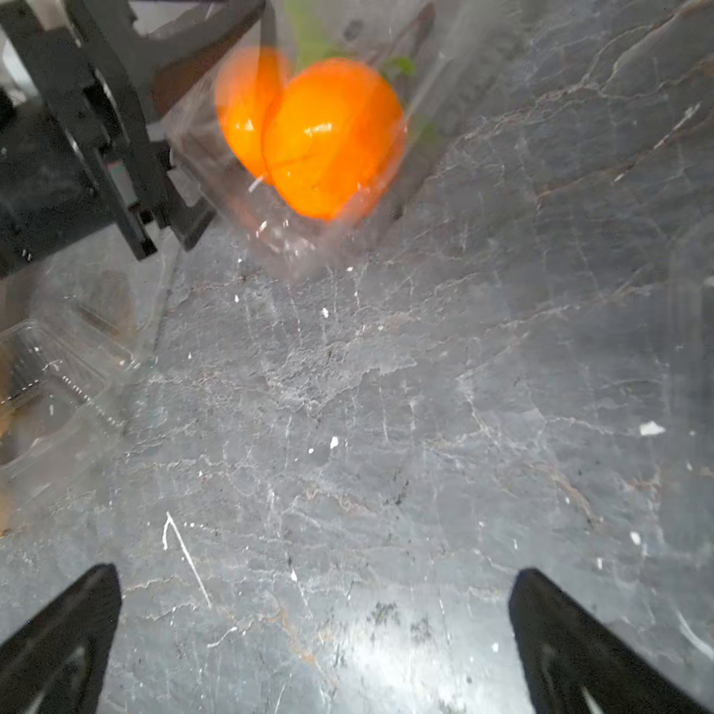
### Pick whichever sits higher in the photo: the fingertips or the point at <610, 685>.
The fingertips.

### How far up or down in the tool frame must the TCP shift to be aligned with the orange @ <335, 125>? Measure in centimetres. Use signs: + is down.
-9.4

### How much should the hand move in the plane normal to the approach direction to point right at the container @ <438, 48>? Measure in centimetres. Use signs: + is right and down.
+5.8, -12.8

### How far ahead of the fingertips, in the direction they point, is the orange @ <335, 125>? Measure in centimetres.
11.7

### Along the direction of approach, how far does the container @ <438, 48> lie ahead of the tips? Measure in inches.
7.2

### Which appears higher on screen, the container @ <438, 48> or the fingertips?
The container @ <438, 48>.

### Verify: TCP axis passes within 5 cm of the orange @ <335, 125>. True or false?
False.

